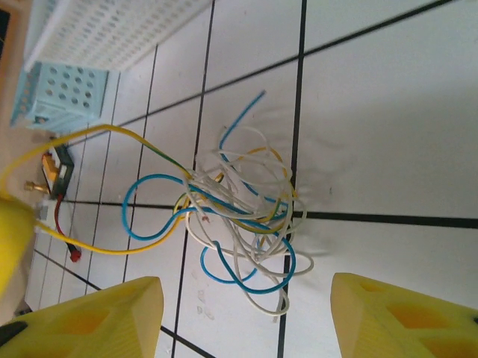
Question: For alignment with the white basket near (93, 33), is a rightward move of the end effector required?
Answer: no

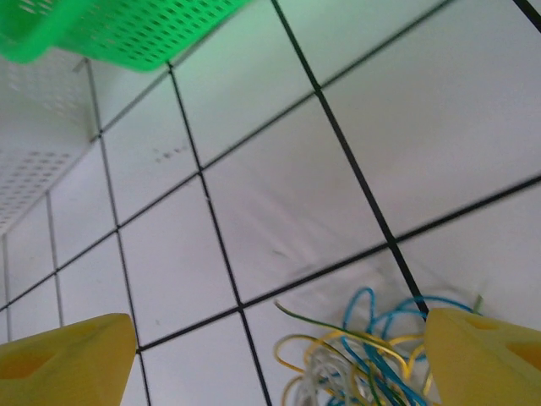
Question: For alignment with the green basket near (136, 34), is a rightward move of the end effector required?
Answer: no

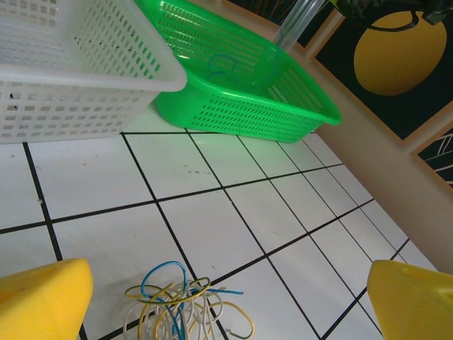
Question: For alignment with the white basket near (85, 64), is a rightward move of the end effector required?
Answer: no

